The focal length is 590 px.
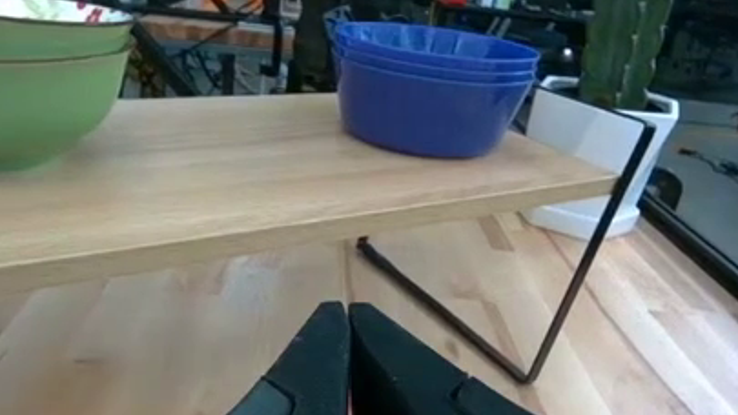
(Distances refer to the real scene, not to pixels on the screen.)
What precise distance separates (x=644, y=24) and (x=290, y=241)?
47.5 centimetres

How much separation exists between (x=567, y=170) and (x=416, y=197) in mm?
117

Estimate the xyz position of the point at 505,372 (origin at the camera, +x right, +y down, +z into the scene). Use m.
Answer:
(0.091, 0.112, 0.405)

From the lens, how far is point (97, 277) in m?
0.195

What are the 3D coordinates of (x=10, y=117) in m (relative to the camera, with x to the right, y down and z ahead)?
(-0.143, -0.036, 0.223)

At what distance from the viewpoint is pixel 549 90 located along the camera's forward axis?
0.618 meters

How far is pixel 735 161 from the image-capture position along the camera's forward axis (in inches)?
167.49

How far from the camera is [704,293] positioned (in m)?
0.562

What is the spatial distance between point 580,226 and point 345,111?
1.199 feet

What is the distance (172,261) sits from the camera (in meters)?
0.211

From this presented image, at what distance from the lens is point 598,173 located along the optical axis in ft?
1.164

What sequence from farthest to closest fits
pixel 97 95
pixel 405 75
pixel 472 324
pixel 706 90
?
pixel 706 90 > pixel 472 324 > pixel 405 75 > pixel 97 95

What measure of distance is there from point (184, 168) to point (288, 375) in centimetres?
21.9

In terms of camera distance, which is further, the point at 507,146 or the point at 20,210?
the point at 507,146

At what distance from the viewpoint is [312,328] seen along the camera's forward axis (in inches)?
3.61

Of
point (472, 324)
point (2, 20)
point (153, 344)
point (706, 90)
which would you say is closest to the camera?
point (2, 20)

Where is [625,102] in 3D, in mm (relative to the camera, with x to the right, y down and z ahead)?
(246, -100, 605)

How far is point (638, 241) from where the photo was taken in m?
0.653

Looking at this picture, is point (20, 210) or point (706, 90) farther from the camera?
point (706, 90)

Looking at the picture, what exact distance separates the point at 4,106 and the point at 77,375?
0.184 meters

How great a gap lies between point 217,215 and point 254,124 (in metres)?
0.135

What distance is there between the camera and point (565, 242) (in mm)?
621

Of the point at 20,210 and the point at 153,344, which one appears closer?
the point at 20,210
